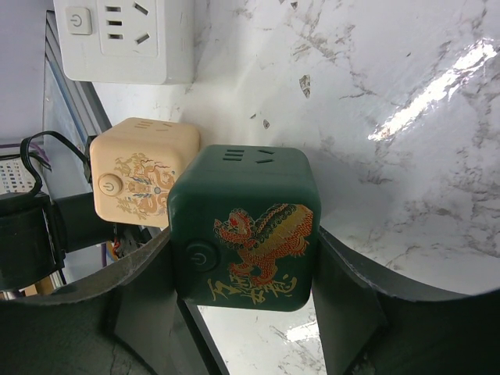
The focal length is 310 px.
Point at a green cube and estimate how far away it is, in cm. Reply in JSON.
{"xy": [244, 226], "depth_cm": 10.9}
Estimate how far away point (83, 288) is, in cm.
7.5
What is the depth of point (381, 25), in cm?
12.1
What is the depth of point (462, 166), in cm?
11.1
